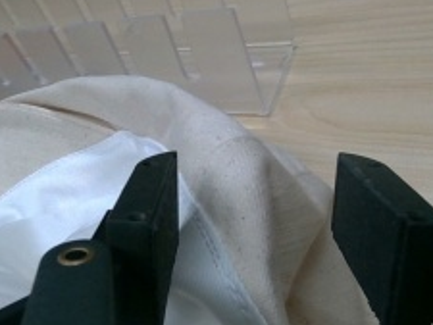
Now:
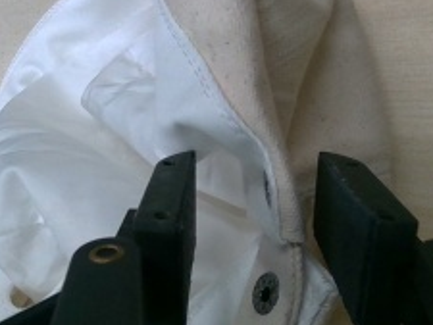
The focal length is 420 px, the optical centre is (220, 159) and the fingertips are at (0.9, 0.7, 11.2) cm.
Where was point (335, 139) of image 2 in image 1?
out of view
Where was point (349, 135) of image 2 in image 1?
out of view
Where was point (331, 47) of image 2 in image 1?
[321, 252]
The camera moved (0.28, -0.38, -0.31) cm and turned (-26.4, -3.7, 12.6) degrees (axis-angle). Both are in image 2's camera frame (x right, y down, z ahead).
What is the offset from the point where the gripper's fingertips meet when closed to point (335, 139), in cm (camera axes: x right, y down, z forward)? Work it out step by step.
Match in image 1: out of view, so can't triangulate
Depth ≈ 13.3 cm
Right of the camera = (x - centre x) × depth / focal length = (335 - 220) × 13.3 / 420 = 3.6 cm
Down from the camera = (y - centre y) × depth / focal length = (139 - 159) × 13.3 / 420 = -0.6 cm
From the fingertips = (right, down, depth) - fingertips = (3.6, -0.6, 13.3) - (0.9, 0.7, 11.2) = (2.7, -1.3, 2.1) cm
Between the fingers? no
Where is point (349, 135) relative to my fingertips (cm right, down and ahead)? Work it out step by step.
Match in image 1: out of view, so can't triangulate
Depth ≈ 13.6 cm
Right of the camera = (x - centre x) × depth / focal length = (349 - 220) × 13.6 / 420 = 4.2 cm
Down from the camera = (y - centre y) × depth / focal length = (135 - 159) × 13.6 / 420 = -0.8 cm
From the fingertips = (right, down, depth) - fingertips = (4.2, -0.8, 13.6) - (0.9, 0.7, 11.2) = (3.3, -1.5, 2.4) cm
Between the fingers? no
